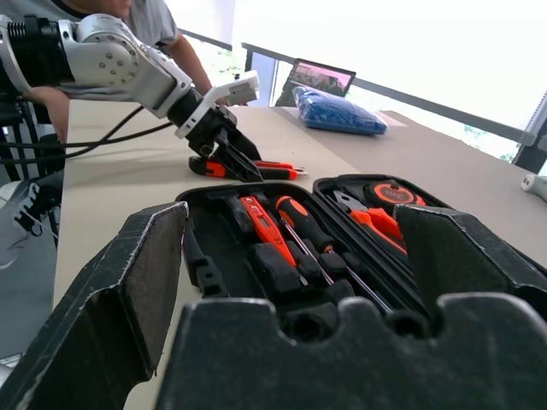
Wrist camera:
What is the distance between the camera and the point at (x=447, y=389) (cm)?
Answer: 4.0 cm
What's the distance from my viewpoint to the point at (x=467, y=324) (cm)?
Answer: 4.8 cm
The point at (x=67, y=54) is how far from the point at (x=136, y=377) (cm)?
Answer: 34.0 cm
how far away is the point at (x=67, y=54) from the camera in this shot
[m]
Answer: 0.311 m
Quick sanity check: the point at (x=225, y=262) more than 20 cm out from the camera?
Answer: yes
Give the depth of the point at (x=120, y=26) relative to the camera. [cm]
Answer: 32.7 cm
